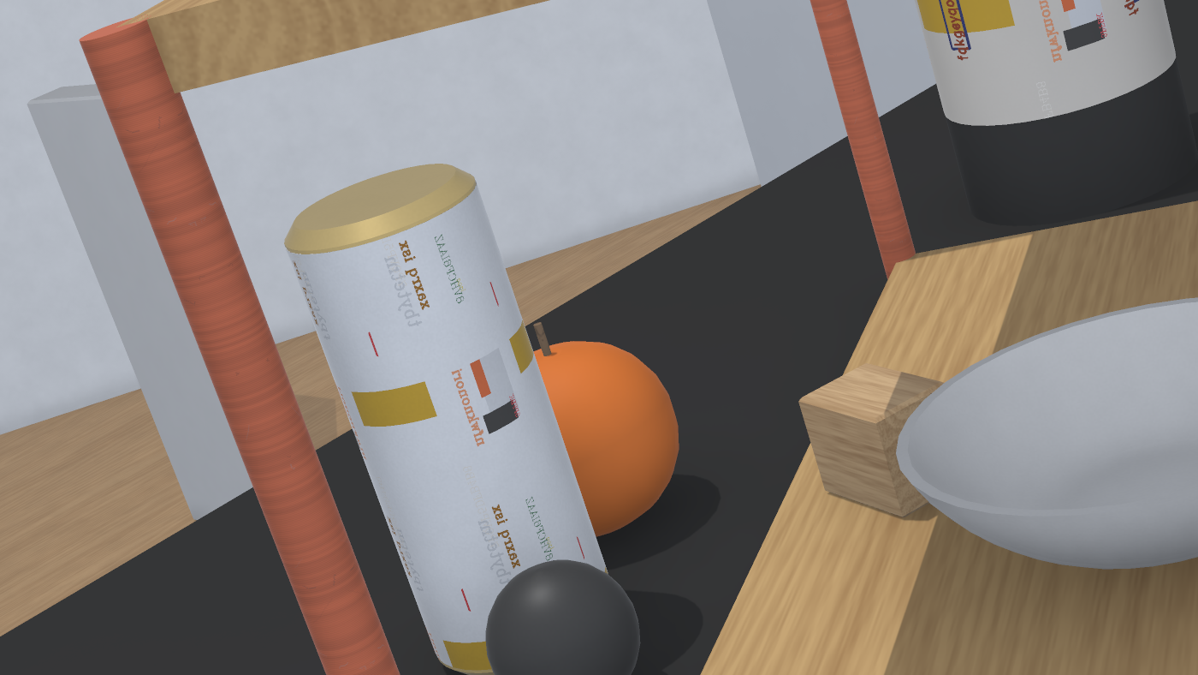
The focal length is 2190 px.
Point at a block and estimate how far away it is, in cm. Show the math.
Location: (865, 435)
Edges: (857, 501), (874, 365)
Apparent size = sqrt((874 - 857)**2 + (501 - 365)**2) = 137 px
Physical size ~ 3.8 cm
Distance = focal length * physical size / apparent size = 2190 * 3.8 / 137 = 60.7 cm
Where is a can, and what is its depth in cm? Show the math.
Location: (441, 394)
Edges: (367, 179), (514, 575)
Apparent size = sqrt((514 - 367)**2 + (575 - 179)**2) = 422 px
Physical size ~ 11.3 cm
Distance = focal length * physical size / apparent size = 2190 * 11.3 / 422 = 58.6 cm
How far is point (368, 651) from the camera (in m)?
0.383
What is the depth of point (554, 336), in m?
0.862
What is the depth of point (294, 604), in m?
0.691
